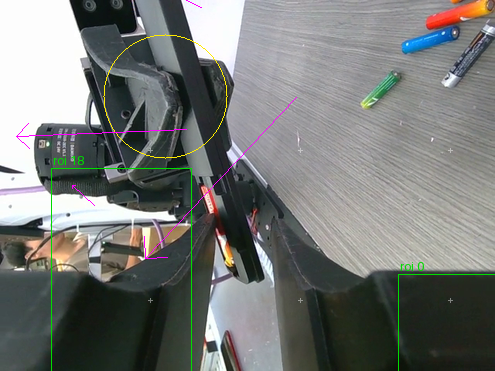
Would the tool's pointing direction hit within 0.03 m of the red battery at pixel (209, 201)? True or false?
True.
